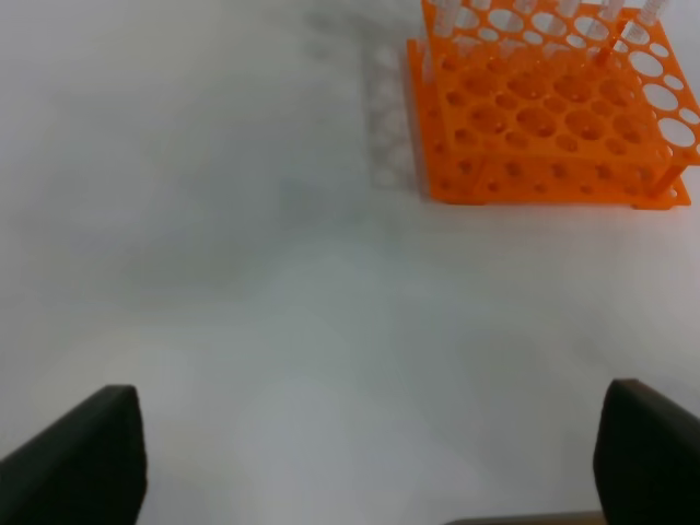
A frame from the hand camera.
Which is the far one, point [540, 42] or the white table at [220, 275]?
That's point [540, 42].
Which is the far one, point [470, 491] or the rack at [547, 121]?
That's the rack at [547, 121].
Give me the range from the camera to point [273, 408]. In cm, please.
Roughly 38.3 cm from the viewpoint.
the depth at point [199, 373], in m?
I'd estimate 0.386 m.
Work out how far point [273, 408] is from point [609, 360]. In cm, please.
Looks like 22.4 cm.
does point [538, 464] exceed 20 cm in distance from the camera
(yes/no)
Yes
